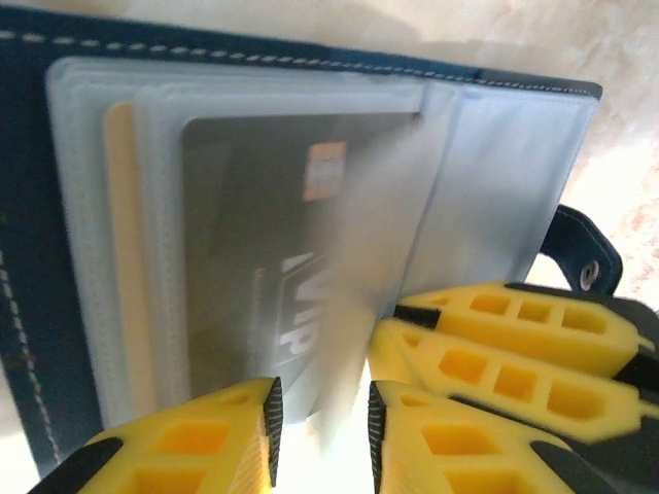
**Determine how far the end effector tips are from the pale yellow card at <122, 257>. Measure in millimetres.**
55 mm

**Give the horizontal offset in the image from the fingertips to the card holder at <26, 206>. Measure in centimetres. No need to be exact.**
left by 4 cm

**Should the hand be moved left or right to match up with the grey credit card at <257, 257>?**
left

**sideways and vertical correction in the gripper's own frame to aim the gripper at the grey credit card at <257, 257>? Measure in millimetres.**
left by 14 mm and up by 34 mm

